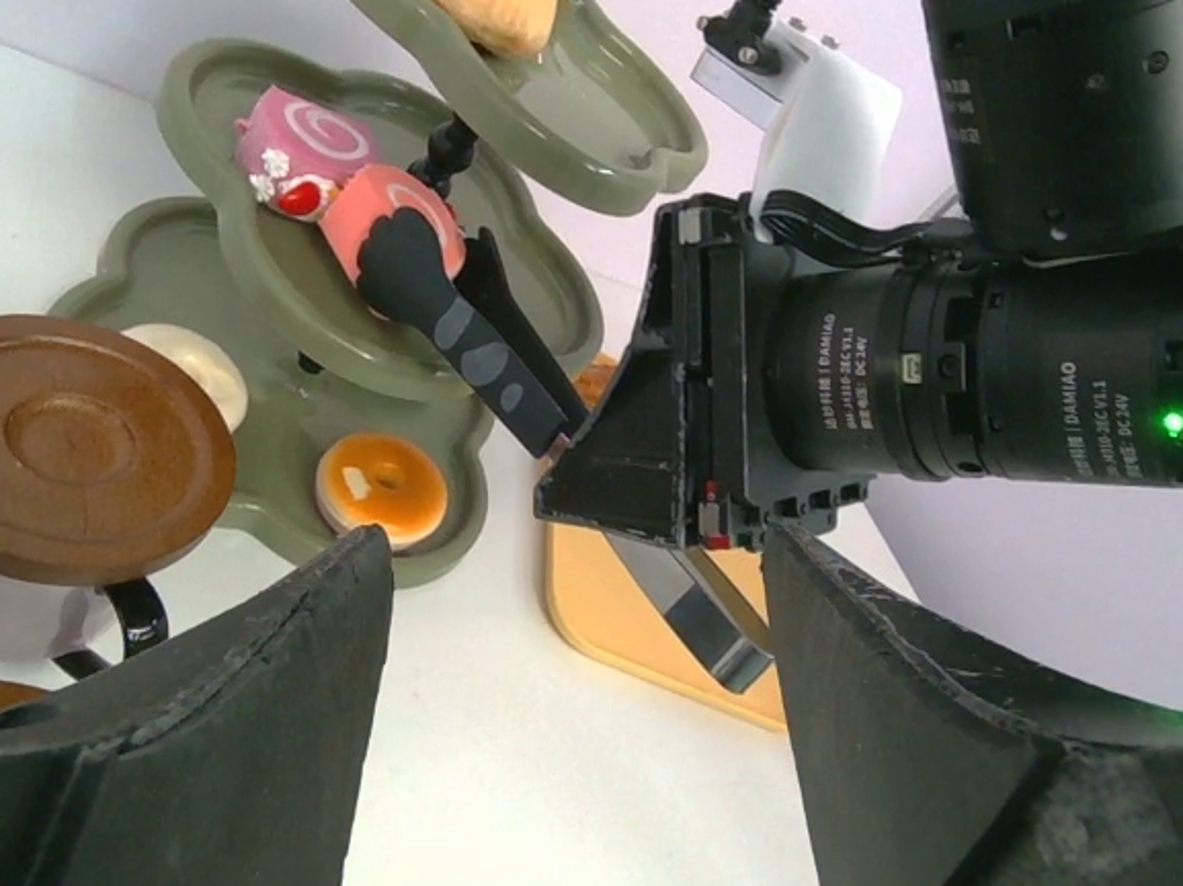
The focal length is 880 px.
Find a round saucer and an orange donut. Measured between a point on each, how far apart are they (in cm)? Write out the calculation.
Round saucer: pixel (52, 448), depth ~ 29.4 cm
Orange donut: pixel (382, 485), depth ~ 46.5 cm
Offset across the image ~ 7.5 cm
Depth offset = 46.5 - 29.4 = 17.1 cm
Total distance = sqrt(offset across the image**2 + depth offset**2) = sqrt(7.5**2 + 17.1**2) = 18.7 cm
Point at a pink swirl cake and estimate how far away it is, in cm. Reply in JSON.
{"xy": [361, 199], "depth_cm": 35.4}
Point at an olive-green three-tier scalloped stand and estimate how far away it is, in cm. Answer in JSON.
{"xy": [206, 91], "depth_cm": 39.0}
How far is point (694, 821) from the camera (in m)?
0.490
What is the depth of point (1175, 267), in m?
0.176
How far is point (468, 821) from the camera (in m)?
0.407
